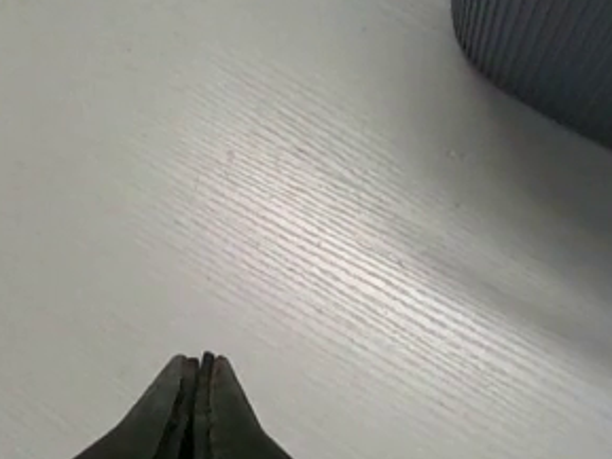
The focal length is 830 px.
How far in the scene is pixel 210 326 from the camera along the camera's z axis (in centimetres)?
37.6

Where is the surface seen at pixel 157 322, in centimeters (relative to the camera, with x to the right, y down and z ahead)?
(-6.9, 4.3, 37.8)

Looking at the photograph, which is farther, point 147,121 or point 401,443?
point 147,121

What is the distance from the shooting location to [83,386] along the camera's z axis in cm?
37.2

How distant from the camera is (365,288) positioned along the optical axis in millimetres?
377

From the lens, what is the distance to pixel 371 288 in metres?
0.377

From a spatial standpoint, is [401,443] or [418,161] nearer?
[401,443]

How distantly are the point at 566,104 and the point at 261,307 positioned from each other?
0.161 meters

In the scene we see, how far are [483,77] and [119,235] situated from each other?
0.612 feet

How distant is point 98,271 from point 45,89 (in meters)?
0.099

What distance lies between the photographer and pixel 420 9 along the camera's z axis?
1.348 ft

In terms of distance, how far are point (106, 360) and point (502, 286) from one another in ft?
0.596

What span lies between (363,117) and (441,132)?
37 mm

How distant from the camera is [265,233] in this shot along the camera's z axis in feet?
1.267

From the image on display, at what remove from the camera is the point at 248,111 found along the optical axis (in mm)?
402

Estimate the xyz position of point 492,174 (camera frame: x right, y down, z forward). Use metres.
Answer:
(0.084, -0.025, 0.388)

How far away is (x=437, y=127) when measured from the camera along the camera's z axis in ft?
1.296

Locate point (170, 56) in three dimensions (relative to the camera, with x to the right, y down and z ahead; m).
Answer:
(-0.067, -0.086, 0.412)

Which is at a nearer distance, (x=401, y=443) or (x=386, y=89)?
(x=401, y=443)

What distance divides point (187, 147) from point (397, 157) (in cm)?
9.9

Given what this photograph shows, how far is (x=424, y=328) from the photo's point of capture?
0.371m
